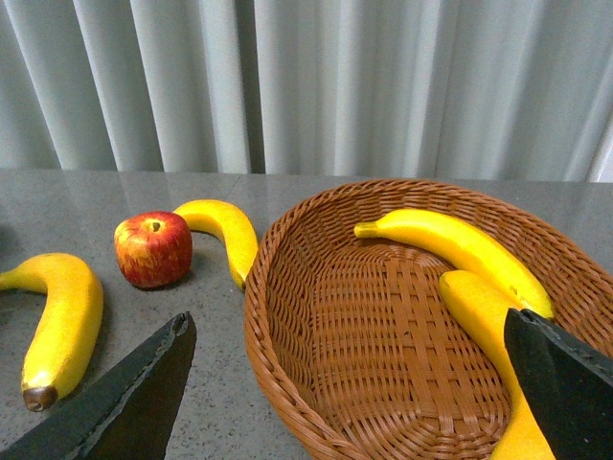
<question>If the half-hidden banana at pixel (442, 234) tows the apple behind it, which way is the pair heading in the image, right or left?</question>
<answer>right</answer>
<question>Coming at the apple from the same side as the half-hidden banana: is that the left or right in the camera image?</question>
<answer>right</answer>
